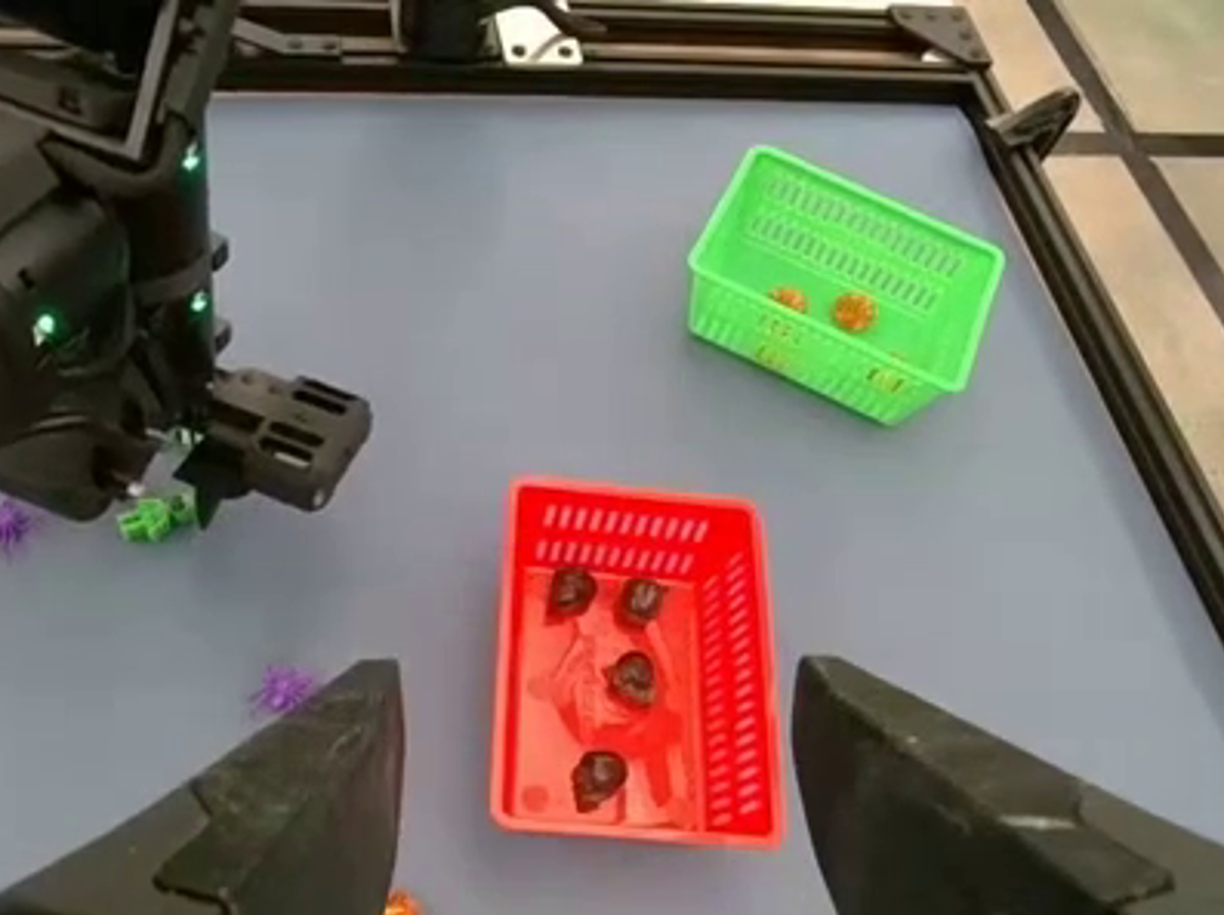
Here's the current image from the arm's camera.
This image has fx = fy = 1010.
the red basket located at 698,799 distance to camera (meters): 0.438
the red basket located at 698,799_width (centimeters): 11.8
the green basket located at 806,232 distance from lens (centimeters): 58.4
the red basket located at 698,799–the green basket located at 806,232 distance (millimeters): 343
